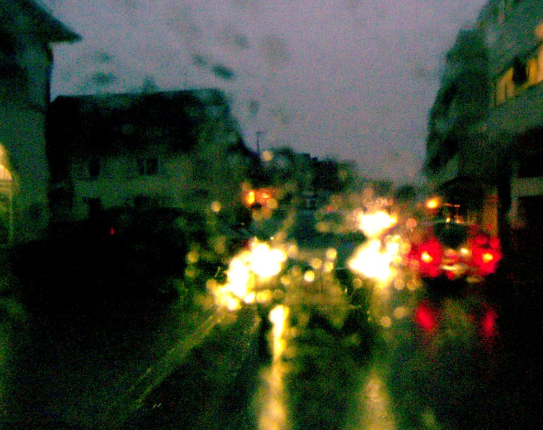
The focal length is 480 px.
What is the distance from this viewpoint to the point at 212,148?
3298 cm

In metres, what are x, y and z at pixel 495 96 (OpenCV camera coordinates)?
(8.62, -4.52, 17.36)

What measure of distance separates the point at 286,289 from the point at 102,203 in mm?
27254

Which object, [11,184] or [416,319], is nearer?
[416,319]

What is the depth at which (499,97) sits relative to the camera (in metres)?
17.3

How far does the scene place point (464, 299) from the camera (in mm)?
8363

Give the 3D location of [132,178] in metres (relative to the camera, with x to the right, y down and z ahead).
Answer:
(-8.36, -2.25, 30.65)

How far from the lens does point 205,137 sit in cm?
3195

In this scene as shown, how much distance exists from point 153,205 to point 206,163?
5.32 metres

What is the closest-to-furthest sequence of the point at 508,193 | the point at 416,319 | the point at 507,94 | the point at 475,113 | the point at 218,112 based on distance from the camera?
1. the point at 416,319
2. the point at 507,94
3. the point at 508,193
4. the point at 475,113
5. the point at 218,112

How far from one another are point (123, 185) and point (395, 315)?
1022 inches

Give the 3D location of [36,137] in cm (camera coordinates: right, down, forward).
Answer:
(-694, -233, 1529)

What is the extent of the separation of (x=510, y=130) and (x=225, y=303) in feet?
39.8

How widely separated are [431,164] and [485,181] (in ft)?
90.1

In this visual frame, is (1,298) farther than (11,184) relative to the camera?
No

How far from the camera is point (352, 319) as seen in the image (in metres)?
6.48

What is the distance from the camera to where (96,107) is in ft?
115

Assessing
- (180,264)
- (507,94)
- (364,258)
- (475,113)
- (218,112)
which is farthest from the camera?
(218,112)

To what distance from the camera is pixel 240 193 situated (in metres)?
40.1

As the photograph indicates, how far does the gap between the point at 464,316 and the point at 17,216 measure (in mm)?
12490

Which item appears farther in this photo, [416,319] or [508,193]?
[508,193]

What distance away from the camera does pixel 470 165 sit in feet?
76.7

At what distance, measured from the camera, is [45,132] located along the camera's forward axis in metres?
15.8
